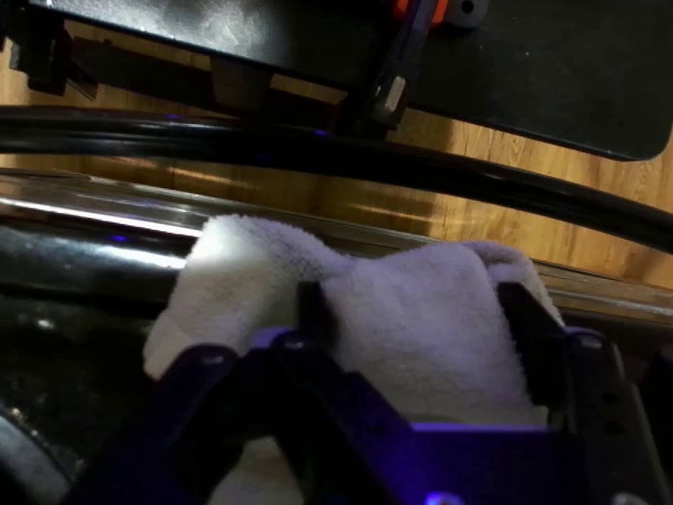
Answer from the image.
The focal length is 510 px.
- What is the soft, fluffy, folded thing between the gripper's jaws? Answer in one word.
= Towel
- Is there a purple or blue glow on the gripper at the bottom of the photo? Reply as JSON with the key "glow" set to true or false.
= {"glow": true}
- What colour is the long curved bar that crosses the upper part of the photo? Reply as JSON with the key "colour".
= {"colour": "black"}
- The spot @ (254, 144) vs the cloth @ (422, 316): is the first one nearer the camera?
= nope
